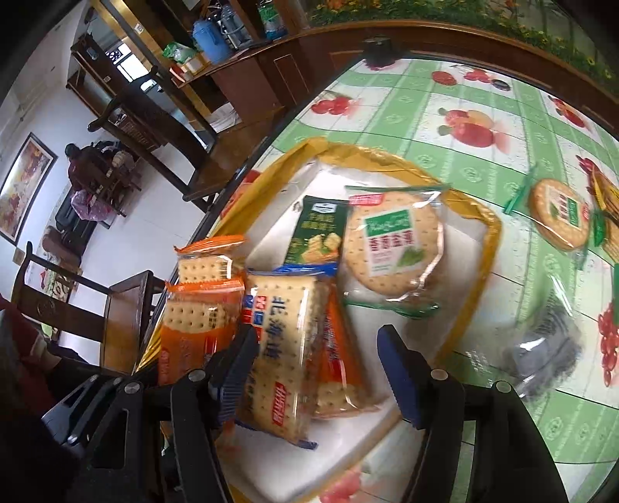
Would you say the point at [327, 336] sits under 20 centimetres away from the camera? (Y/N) Y
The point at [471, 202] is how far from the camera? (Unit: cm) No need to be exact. Approximately 13 centimetres
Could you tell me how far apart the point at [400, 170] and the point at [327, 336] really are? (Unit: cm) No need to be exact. Approximately 13 centimetres
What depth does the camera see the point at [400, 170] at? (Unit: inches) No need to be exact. Approximately 6 inches
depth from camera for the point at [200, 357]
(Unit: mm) Approximately 122 millimetres
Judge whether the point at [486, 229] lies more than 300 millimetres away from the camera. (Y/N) N
